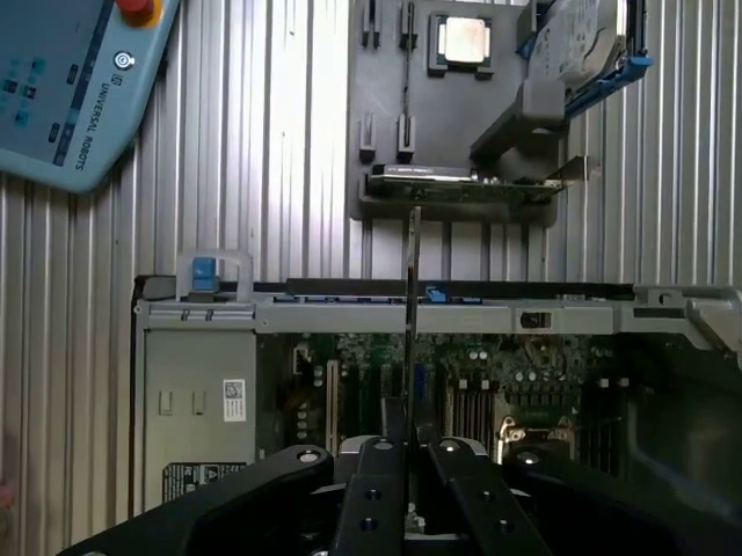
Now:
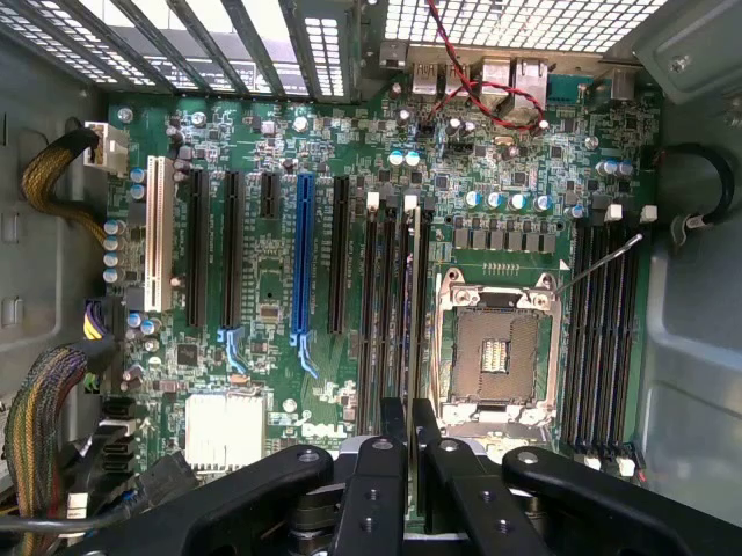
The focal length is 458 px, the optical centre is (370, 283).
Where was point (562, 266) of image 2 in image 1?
[574, 411]
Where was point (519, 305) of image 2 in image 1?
[549, 437]
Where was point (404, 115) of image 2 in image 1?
hidden
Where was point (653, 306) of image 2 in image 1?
[630, 433]
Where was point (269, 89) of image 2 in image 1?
hidden
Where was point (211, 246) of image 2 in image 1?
[361, 410]
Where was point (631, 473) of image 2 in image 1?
hidden
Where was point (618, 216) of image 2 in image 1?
[606, 385]
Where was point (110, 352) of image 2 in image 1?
hidden
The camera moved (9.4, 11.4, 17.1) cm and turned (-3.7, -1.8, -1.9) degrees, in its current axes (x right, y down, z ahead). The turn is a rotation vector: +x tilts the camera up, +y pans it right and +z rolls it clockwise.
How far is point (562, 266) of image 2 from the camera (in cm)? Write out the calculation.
Match in image 1: (574, 411)
Lens distortion: small
With the camera's turn undone = (574, 411) rotated by (3.7, 1.8, 1.9) degrees = (584, 388)
Parallax in y = 388 − 266 = 122 px
Pixels from centre = 388 − 283 = 105 px
Depth = (focal length × move down − pixels from centre × move ahead) ÷ parallax = (458 × 11.4 − 105 × 17.1) ÷ 122 = (5221.2 − 1795.5) ÷ 122 = 3425.7 ÷ 122 = 28.1 cm
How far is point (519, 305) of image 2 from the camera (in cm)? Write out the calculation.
Match in image 1: (549, 437)
Lens distortion: small
With the camera's turn undone = (549, 437) rotated by (3.7, 1.8, 1.9) degrees = (557, 412)
Parallax in y = 412 − 305 = 107 px
Pixels from centre = 412 − 283 = 129 px
Depth = (focal length × move down − pixels from centre × move ahead) ÷ parallax = (458 × 11.4 − 129 × 17.1) ÷ 107 = (5221.2 − 2205.9) ÷ 107 = 3015.3 ÷ 107 = 28.2 cm
